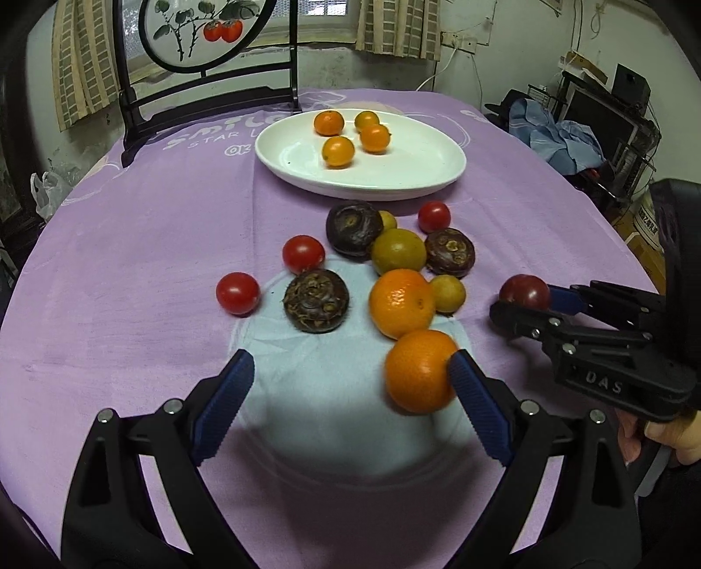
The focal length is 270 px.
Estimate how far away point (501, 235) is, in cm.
24.0
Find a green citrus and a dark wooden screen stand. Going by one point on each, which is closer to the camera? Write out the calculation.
Green citrus: pixel (398, 251), depth ≈ 17.5 cm
Dark wooden screen stand: pixel (219, 103), depth ≈ 38.7 cm
Comparison: 17.5 < 38.7
Closer: green citrus
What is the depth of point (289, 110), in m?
0.44
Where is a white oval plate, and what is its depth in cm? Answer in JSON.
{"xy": [416, 171], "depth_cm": 29.8}
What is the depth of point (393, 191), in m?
0.22
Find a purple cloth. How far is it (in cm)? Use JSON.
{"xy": [132, 245], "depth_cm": 20.3}
